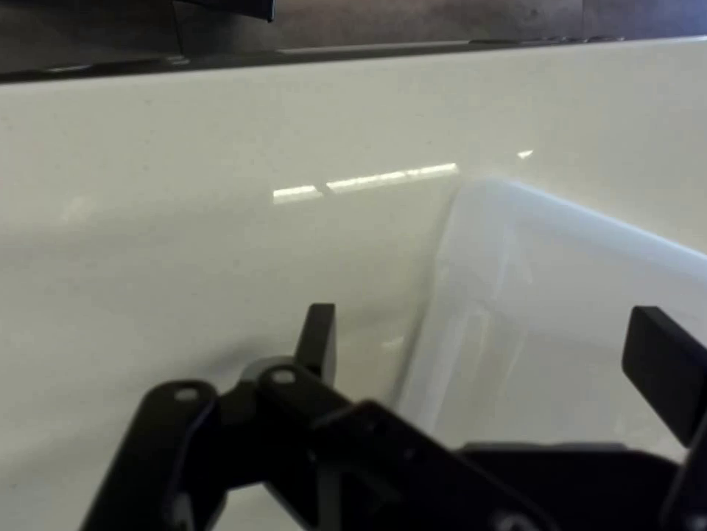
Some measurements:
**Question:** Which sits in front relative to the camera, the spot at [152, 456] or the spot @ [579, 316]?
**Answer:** The spot at [152, 456] is the nearer one.

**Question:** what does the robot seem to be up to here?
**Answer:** It looks like the gripper is positioned over a translucent plastic item on a white surface, possibly to pick it up or work with it, but the exact task isn't clear.

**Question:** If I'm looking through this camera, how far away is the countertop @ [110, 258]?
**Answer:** Estimated at 0.157 m.

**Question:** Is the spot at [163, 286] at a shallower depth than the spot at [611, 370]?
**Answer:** Yes.

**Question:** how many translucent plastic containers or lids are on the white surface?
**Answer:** There is one.

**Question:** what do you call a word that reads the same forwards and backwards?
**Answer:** It's called a palindrome.

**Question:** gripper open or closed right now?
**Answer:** It's open, with a wide gap between the two fingers.

